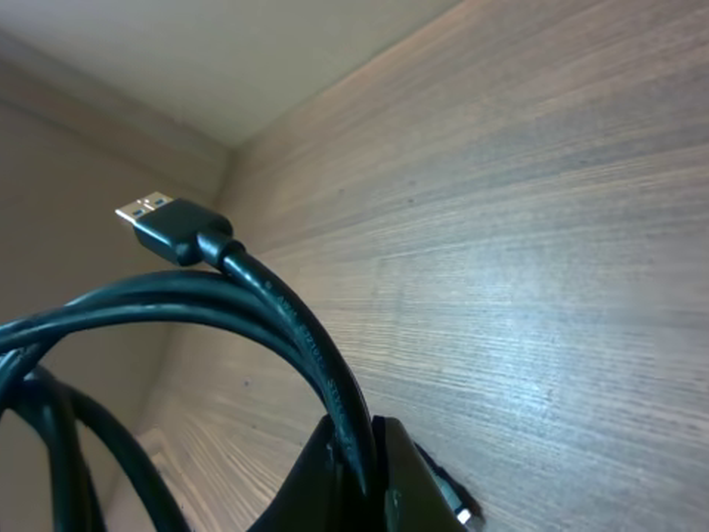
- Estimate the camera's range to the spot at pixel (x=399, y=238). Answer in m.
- 0.434 m
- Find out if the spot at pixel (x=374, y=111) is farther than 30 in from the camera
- No
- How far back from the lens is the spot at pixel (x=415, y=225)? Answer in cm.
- 42.1 cm
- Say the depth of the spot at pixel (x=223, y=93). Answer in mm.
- 792 mm
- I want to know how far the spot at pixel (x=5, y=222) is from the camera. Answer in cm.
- 79.8 cm
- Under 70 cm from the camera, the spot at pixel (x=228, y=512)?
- Yes
